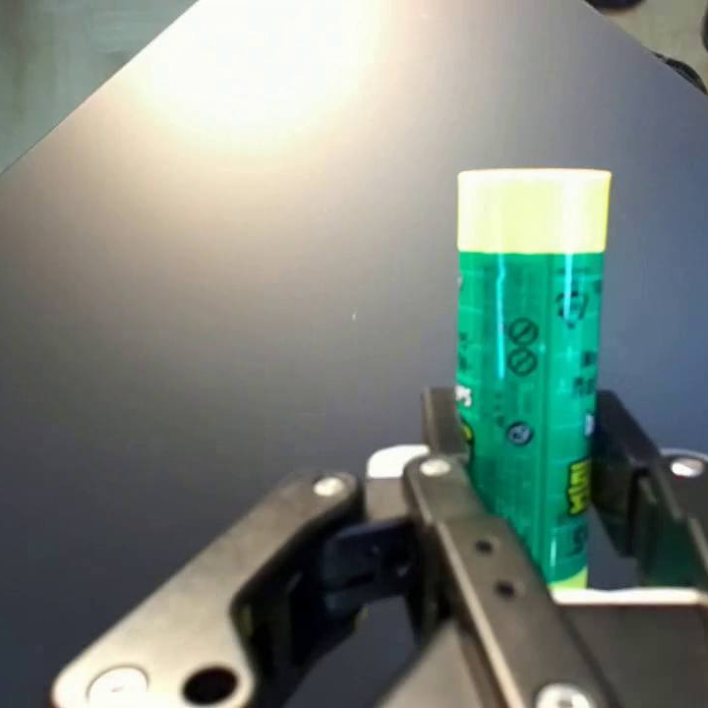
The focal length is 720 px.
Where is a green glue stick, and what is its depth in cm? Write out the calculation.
Location: (533, 378)
Opposite edges: (457, 377), (596, 379)
Size in pixels = sqrt((596 - 457)^2 + (379 - 377)^2) = 139 px
True size: about 2.9 cm
Distance from the camera = focal length * true size / size in pixels = 720 * 2.9 / 139 = 15.0 cm
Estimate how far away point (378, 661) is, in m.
0.35
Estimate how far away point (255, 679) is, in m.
0.08
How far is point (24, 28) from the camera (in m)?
1.37
